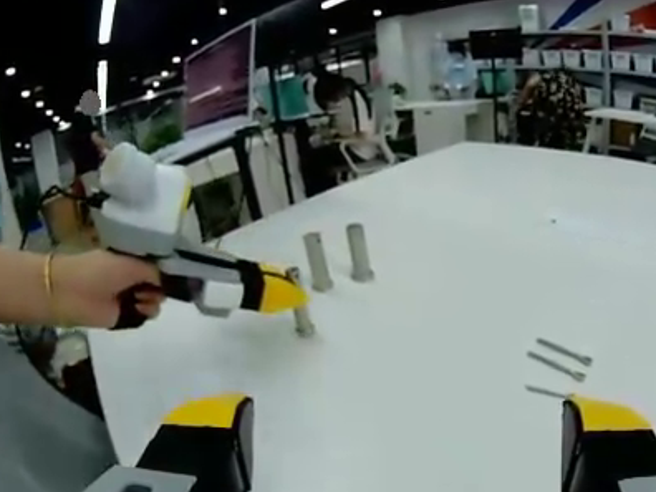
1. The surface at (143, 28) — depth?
The camera is 373.1 centimeters from the surface at (143, 28).
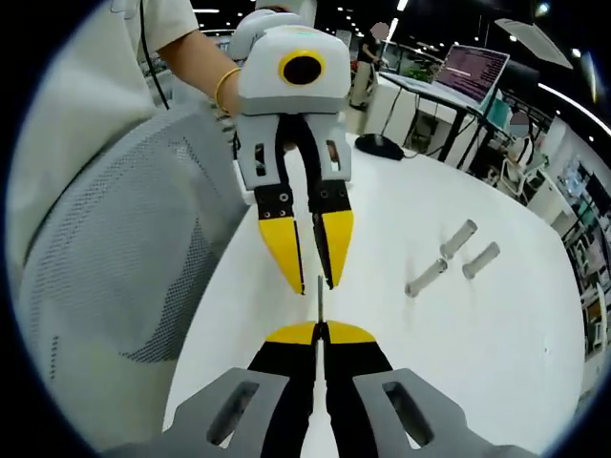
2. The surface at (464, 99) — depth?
The camera is 38.6 centimeters from the surface at (464, 99).
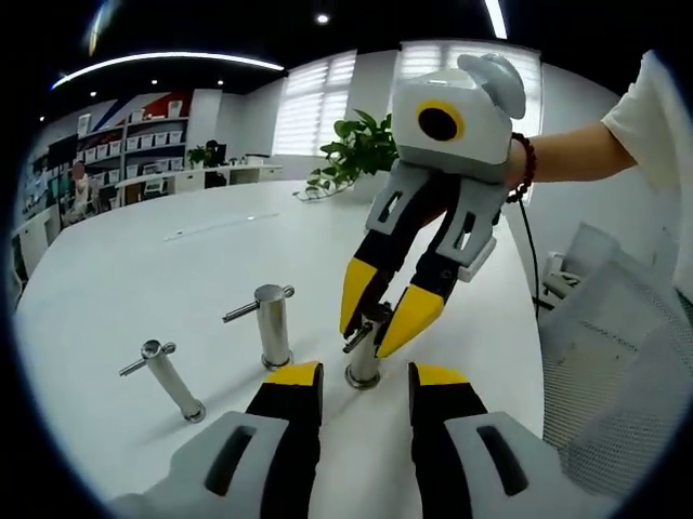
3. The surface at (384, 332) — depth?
The camera is 12.5 centimeters from the surface at (384, 332).
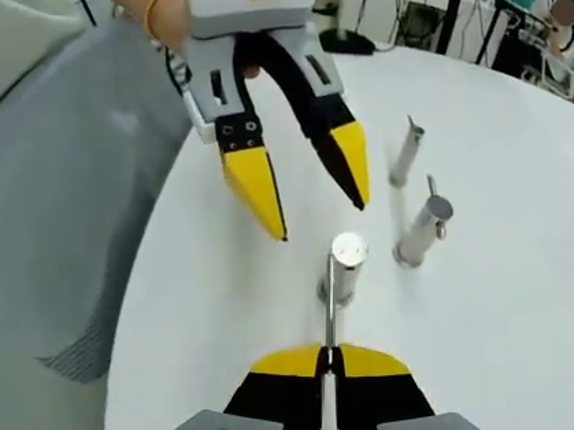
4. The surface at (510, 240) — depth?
The camera is 21.8 centimeters from the surface at (510, 240).
